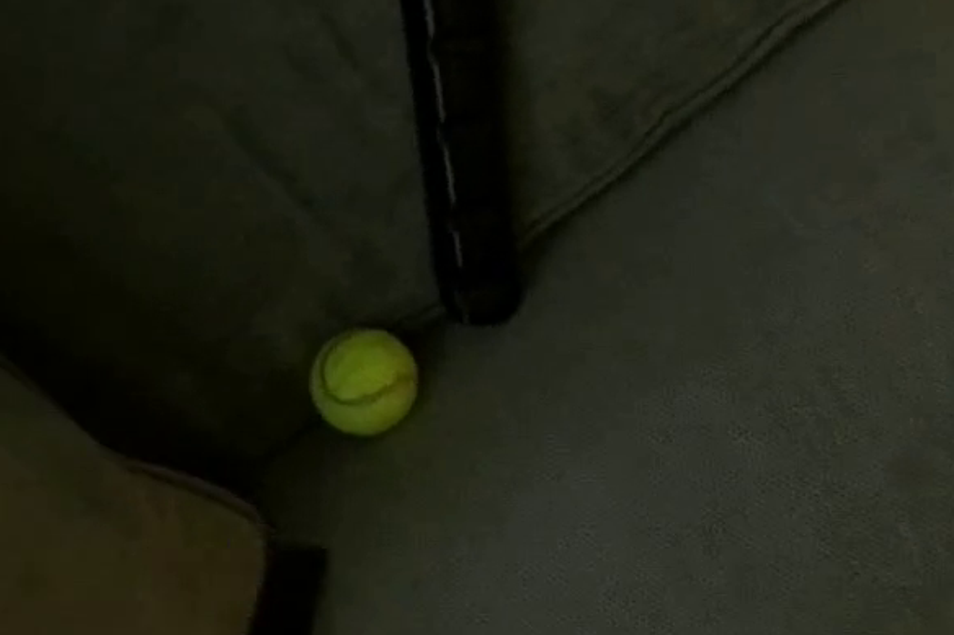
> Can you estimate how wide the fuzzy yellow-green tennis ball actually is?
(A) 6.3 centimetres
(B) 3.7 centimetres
(A)
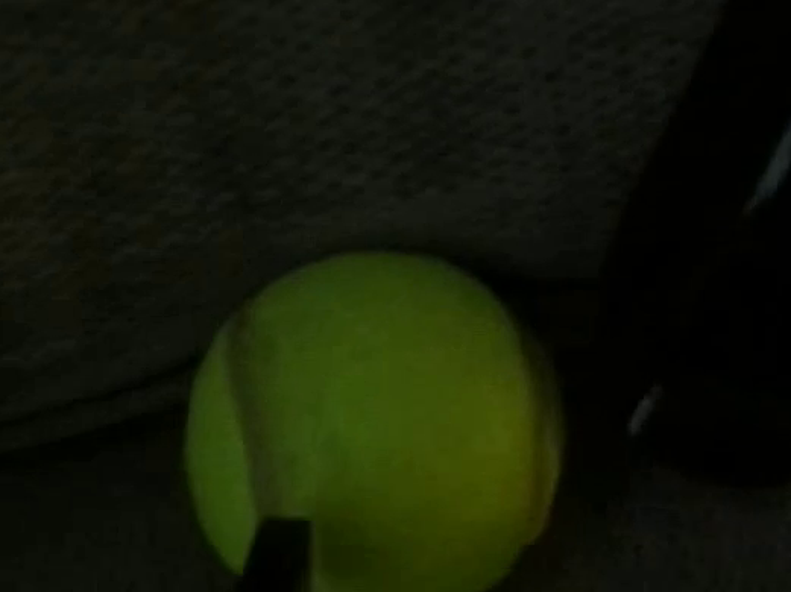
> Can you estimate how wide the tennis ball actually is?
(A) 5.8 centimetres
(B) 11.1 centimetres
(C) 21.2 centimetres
(A)
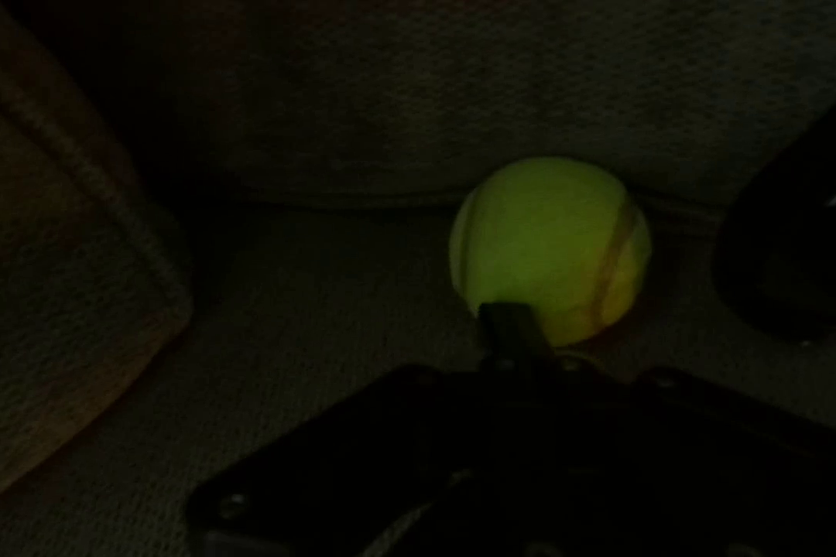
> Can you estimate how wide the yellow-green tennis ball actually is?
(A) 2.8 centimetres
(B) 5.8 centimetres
(B)
